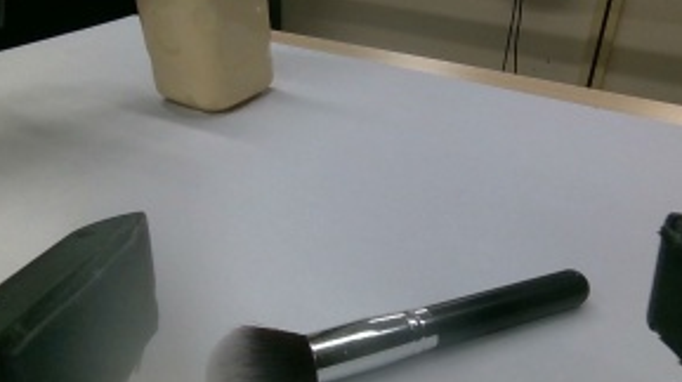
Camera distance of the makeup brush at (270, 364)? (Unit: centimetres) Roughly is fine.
Approx. 18 cm
